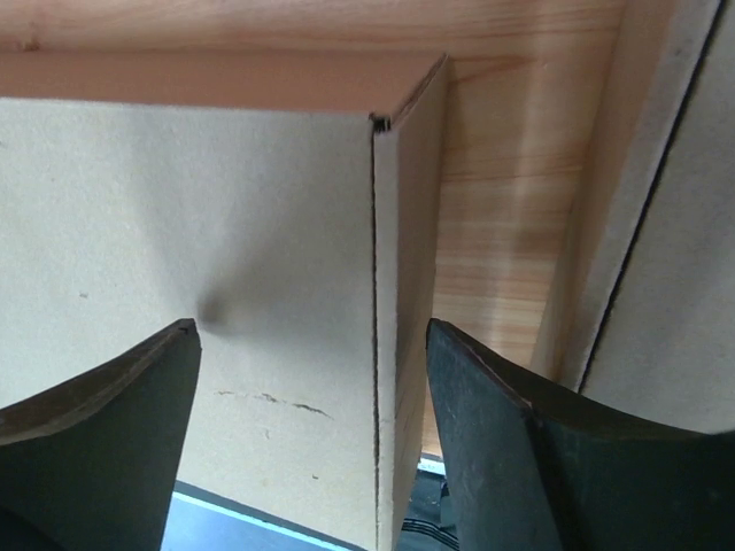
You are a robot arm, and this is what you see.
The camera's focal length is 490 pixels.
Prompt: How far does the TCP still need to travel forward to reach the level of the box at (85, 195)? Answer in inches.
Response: 1.0

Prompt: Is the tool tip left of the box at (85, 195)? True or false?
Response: False

